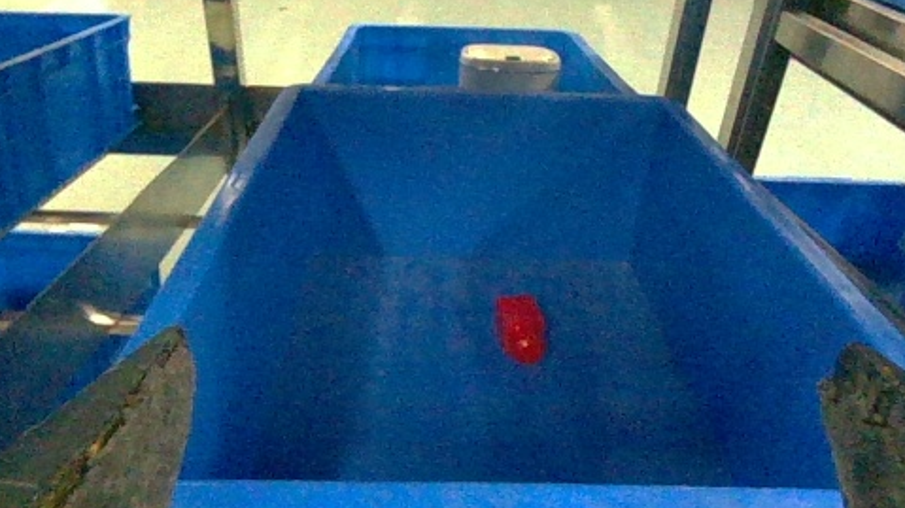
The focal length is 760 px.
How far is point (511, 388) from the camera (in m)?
0.576
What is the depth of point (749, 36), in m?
1.051
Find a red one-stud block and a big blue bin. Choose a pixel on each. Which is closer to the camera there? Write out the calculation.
Red one-stud block: pixel (518, 316), depth ≈ 60.2 cm
Big blue bin: pixel (346, 278), depth ≈ 70.0 cm
Comparison: 60.2 < 70.0
Closer: red one-stud block
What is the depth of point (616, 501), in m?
0.254
